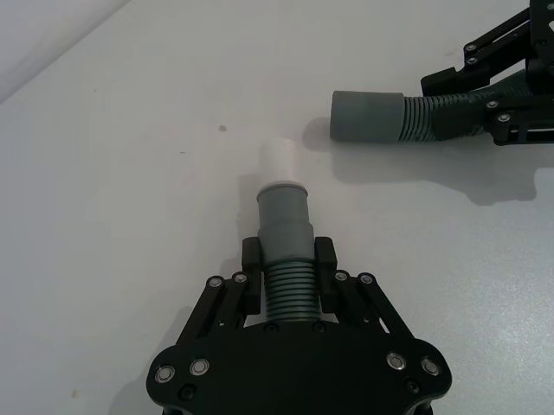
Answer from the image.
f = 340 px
[request] Less than 20 cm between the lens and the spot at pixel (x=146, y=260)? Answer in JSON.
[reply] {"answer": true}
[request] does the spot at pixel (x=320, y=152) sit further than 30 cm away from the lens
Answer in JSON.
[reply] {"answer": false}
[request] How far is the spot at pixel (x=146, y=260) to the spot at pixel (x=320, y=152) (centimeters)? Answer in JSON.
[reply] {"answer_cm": 9.4}
[request] How far from the camera would you say the spot at pixel (x=363, y=116) is (centimeters)? Answer in JSON.
[reply] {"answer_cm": 15.9}
